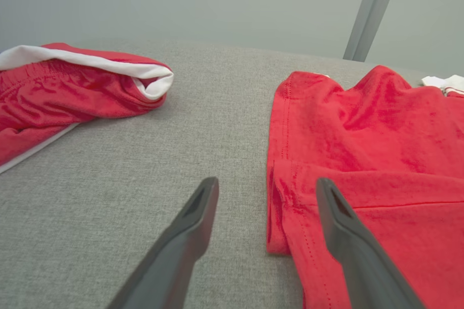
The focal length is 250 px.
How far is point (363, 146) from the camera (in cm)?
22.0
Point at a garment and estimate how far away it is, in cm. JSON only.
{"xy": [416, 175], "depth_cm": 17.0}
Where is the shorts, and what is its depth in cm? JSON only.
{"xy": [37, 94], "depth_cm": 17.7}
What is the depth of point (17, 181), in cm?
16.2
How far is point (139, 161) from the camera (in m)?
0.184
